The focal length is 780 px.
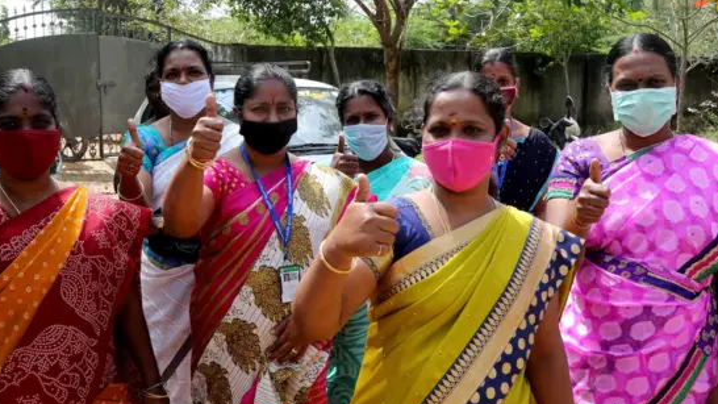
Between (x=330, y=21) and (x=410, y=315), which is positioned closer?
(x=410, y=315)

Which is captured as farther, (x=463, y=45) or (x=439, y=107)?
(x=463, y=45)

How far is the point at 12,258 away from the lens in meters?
2.16

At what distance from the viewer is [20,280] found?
2148 mm

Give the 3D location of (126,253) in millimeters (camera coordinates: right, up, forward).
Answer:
(-714, -158, 2372)

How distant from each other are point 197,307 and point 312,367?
0.43 m

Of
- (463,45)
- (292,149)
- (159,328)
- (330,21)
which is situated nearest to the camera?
(159,328)

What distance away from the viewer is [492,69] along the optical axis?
3841mm

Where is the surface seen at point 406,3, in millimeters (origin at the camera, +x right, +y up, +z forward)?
(578, 2397, 9450)

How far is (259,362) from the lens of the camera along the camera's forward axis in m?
2.47

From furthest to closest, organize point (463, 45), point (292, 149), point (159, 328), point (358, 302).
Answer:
point (463, 45), point (292, 149), point (159, 328), point (358, 302)

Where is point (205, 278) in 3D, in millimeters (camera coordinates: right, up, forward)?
(-501, -250, 2529)

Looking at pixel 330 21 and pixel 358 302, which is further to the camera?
pixel 330 21

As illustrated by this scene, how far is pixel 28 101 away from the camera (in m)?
2.27

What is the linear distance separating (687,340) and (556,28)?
12115 millimetres

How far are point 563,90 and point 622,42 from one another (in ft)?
51.5

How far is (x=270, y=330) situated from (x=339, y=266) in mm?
913

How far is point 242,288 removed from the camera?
2.47 m

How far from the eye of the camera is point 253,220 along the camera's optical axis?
97.9 inches

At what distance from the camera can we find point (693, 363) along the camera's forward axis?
97.4 inches

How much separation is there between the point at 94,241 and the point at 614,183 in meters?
1.63

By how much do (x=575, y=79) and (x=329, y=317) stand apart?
1716 cm

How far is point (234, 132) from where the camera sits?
371 centimetres
